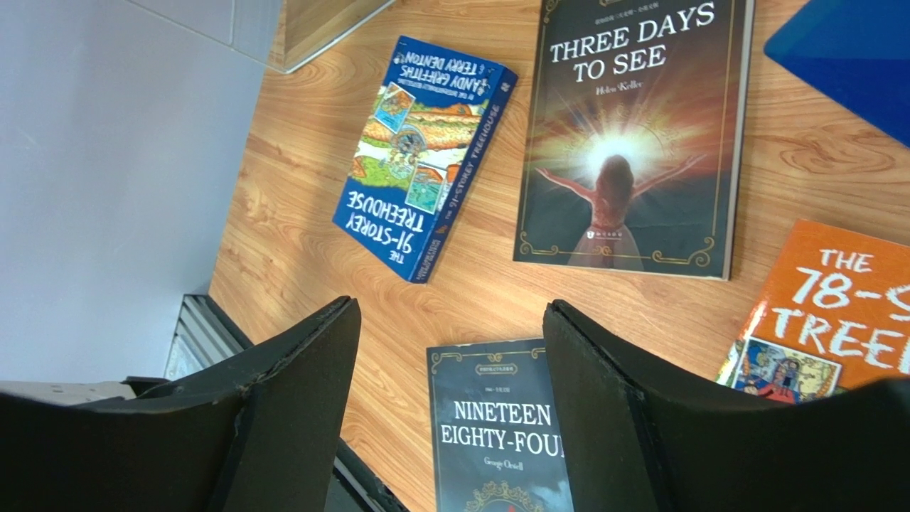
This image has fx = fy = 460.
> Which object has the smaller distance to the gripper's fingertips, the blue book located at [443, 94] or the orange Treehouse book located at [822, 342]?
the orange Treehouse book
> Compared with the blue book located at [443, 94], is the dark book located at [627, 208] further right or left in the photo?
right
